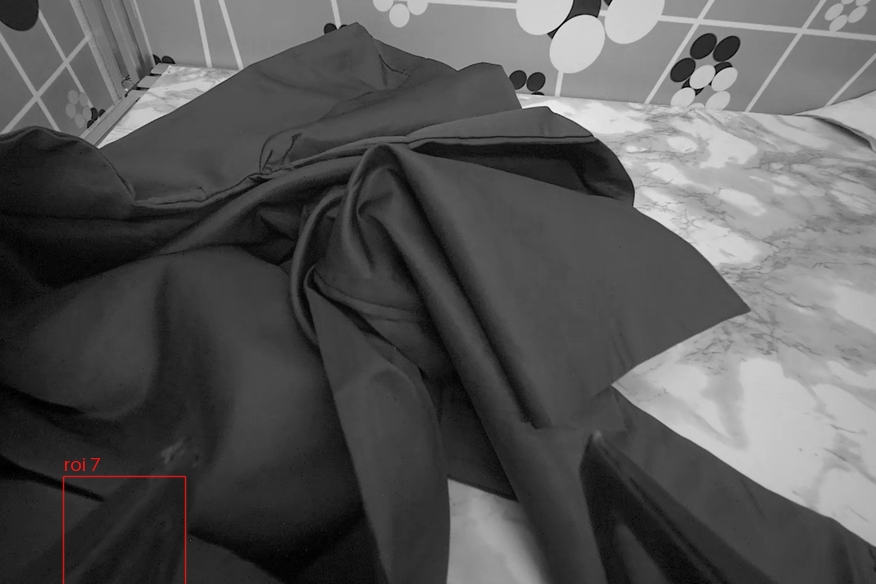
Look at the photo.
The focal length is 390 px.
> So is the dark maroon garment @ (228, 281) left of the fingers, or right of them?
Left
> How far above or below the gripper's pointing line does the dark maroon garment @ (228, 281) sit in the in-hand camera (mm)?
Up by 3 mm
